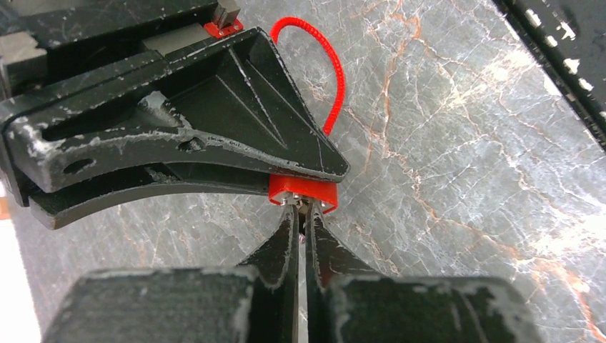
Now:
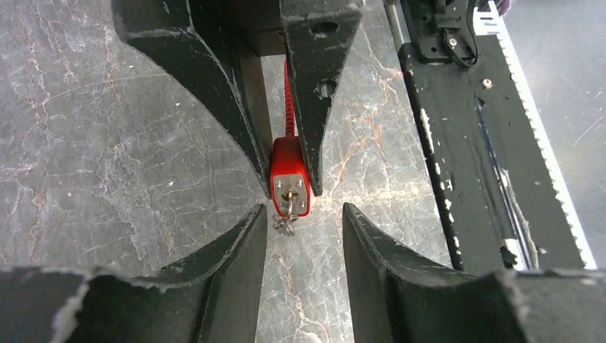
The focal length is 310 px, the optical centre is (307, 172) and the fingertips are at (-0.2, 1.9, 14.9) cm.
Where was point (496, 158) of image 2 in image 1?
out of view
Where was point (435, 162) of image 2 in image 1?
[526, 10]
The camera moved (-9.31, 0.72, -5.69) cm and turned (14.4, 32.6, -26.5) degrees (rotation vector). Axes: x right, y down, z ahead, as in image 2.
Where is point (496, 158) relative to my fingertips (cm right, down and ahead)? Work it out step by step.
Match in image 1: out of view, so can't triangulate
Depth by eye ~ 29.1 cm
Right of the camera ~ 17.9 cm
Down from the camera ~ -1.3 cm
Offset = (right, down, depth) - fingertips = (17.9, -1.3, 29.1) - (-0.2, 1.9, 14.9) = (18.1, -3.2, 14.2) cm
Between the fingers? no
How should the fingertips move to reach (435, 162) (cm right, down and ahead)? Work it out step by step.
Match in image 1: (526, 10)
Lens distortion: small
With the camera's turn undone = (526, 10) rotated by (-14.4, -32.6, 26.5) degrees = (340, 170)
Disparity in x = 340 - 435 = -95 px
Pixels from centre = 340 - 307 = 33 px
Depth = (focal length * move right - pixels from centre * move ahead) / disparity = (310 * (-9.31) - 33 * (-5.69)) / (-95) = (-2886.1 - (-187.77)) / (-95) = -2698.33 / (-95) = 28.4 cm
Right of the camera = (x - centre x) * depth / focal length = (435 - 307) * 28.4 / 310 = 11.7 cm
Down from the camera = (y - centre y) * depth / focal length = (162 - 172) * 28.4 / 310 = -0.9 cm
Offset = (right, down, depth) - fingertips = (11.7, -0.9, 28.4) - (-0.2, 1.9, 14.9) = (11.9, -2.8, 13.5) cm
Between the fingers? no
